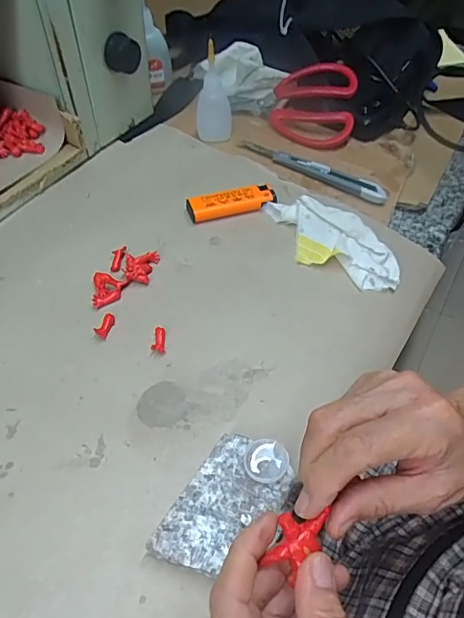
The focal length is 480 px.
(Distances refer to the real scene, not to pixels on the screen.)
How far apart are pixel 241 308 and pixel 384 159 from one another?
0.253 m

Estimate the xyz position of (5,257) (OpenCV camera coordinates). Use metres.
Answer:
(-0.187, -0.042, 0.410)

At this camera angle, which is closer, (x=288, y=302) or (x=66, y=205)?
(x=288, y=302)

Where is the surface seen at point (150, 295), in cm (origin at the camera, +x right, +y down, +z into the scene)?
(-6.5, -1.0, 38.8)

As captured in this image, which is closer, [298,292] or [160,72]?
[298,292]

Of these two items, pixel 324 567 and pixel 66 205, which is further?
pixel 66 205

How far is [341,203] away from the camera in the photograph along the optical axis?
0.459 meters

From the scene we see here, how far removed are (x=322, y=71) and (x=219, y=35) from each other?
14.3 centimetres

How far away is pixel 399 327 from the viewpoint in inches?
15.11

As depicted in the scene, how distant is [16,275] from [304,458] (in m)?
0.289

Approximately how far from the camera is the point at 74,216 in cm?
44.7

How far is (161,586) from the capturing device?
261 mm

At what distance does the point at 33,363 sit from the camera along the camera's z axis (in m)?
0.349

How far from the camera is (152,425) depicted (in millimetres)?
320

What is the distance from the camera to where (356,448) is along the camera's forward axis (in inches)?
8.22

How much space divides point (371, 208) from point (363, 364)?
0.173 meters

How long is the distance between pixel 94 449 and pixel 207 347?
0.106 metres

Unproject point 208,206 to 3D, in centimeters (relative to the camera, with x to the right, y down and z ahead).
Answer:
(-2.0, -9.0, 43.3)

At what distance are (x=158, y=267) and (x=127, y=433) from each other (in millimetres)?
146

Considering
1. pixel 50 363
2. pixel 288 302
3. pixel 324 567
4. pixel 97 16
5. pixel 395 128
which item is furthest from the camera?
pixel 395 128

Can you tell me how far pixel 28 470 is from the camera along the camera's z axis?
0.982 feet

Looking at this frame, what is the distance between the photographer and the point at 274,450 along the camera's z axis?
0.955 feet

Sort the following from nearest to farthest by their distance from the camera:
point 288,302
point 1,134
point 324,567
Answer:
point 324,567 → point 288,302 → point 1,134
